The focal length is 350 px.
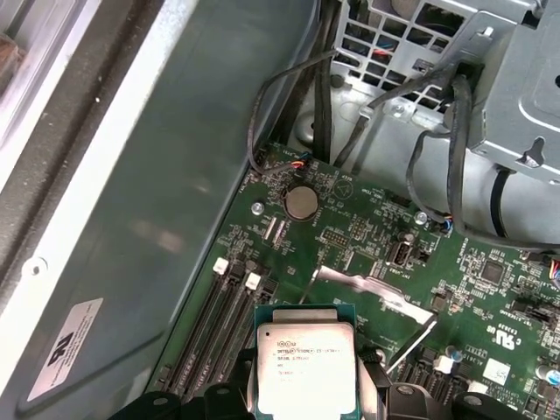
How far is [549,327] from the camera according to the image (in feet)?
0.659

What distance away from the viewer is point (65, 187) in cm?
7.0

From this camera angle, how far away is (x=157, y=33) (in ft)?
0.237

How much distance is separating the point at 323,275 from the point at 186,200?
0.327 ft

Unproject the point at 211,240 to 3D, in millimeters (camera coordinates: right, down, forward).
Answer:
(-41, 15, 213)

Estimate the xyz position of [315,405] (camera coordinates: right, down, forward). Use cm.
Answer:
(1.5, 8.0, 14.4)

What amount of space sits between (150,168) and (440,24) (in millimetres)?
146

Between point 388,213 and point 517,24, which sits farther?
point 388,213

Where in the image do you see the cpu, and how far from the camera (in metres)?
[307,366], 0.148 metres

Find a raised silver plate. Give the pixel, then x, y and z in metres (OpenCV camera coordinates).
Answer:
(372,287), at (0.057, 0.044, 0.209)

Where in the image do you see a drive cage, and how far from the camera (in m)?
(515, 80), 0.136 m

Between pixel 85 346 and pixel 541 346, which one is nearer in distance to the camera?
pixel 85 346

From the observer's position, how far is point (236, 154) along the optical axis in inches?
7.66

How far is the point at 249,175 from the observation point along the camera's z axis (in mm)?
221

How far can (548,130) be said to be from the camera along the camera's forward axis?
134mm

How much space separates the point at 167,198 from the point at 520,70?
0.147 metres

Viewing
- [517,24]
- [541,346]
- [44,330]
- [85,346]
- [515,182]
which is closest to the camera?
[44,330]

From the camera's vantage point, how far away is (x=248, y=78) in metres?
0.160

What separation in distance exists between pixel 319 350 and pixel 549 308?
0.153 metres

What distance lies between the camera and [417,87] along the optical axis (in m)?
0.202
